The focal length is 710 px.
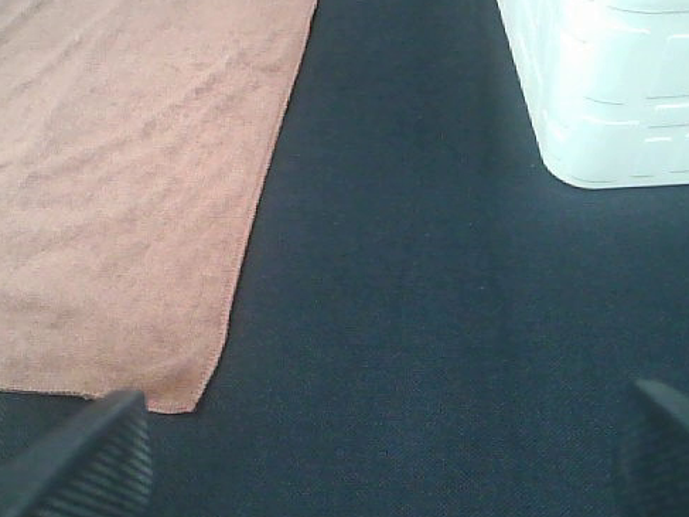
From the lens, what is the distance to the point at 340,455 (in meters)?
0.36

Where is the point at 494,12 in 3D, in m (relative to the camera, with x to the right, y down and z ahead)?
(0.128, -0.211, 0.602)

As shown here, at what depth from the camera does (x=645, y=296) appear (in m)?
0.40

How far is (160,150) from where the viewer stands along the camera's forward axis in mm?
511

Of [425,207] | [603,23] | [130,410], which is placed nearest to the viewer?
[130,410]

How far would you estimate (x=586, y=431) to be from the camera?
35.6 cm

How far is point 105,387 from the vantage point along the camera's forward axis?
393 mm

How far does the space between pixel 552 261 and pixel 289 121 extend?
220mm

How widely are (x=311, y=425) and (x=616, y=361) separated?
167mm

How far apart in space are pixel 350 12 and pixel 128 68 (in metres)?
0.19

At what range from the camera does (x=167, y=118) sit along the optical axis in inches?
21.03

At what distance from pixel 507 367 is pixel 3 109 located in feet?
1.37

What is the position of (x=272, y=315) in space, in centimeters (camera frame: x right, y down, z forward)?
(-4.2, 3.3, 41.7)

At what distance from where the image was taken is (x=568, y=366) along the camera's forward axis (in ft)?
1.25

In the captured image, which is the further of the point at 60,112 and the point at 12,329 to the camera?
the point at 60,112

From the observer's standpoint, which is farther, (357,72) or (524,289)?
(357,72)

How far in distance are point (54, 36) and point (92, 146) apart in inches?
5.91

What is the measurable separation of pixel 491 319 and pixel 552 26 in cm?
17.2

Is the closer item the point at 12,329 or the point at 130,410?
the point at 130,410

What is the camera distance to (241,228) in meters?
0.46

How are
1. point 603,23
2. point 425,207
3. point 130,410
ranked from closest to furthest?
point 130,410 < point 603,23 < point 425,207

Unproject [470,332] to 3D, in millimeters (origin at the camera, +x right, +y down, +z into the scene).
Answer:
(72, 42, 399)

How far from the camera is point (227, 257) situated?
0.45 m
